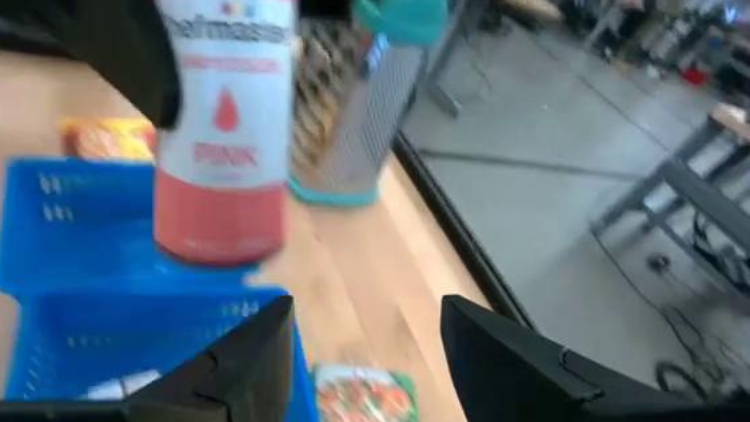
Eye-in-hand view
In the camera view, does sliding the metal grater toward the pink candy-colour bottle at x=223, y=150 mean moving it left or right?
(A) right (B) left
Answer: (B) left
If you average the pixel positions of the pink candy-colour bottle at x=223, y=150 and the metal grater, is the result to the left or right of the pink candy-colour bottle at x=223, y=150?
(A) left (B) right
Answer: (B) right
